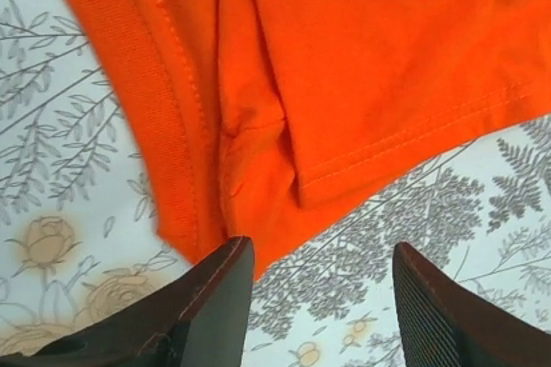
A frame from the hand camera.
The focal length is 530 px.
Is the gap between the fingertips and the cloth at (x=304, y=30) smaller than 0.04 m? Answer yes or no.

no

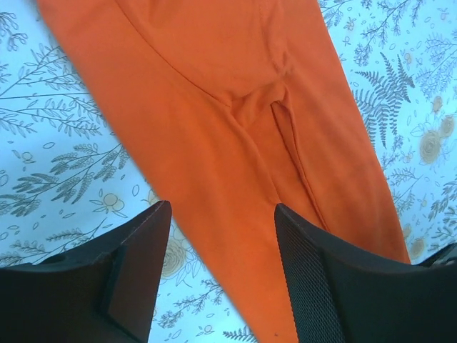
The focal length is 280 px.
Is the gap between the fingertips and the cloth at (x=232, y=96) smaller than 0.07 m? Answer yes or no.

no

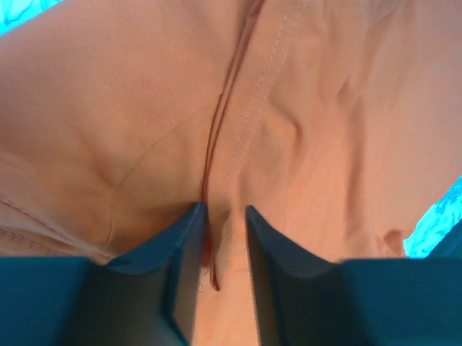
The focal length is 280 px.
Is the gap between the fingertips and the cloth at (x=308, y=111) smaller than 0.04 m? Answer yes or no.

no

